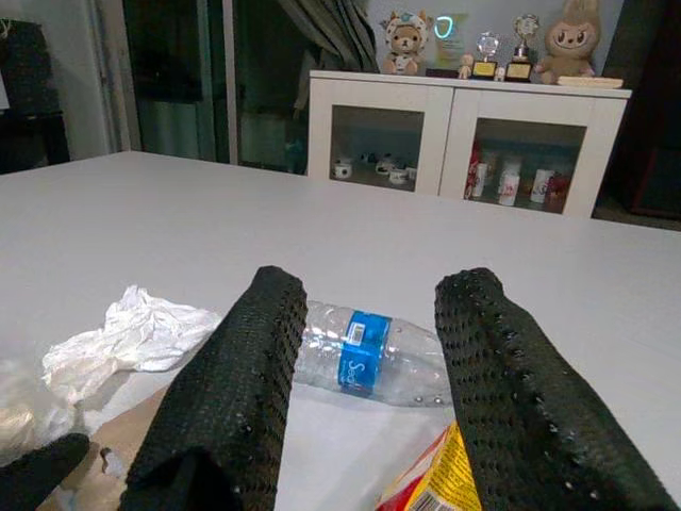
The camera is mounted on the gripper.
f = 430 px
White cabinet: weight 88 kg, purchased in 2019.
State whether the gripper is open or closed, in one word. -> Open
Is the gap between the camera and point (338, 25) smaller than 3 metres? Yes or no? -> yes
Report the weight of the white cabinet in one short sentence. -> The white cabinet weighs 88 kg.
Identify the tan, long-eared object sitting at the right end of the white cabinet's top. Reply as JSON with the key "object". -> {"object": "plush toy"}
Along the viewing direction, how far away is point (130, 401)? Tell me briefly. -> Maybe 0.250 metres.
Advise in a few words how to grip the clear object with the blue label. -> Grip gently around the middle; avoid crushing.
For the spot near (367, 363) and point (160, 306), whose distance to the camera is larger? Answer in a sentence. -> I'd go with point (160, 306).
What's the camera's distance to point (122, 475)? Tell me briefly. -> Somewhere near 0.199 metres.
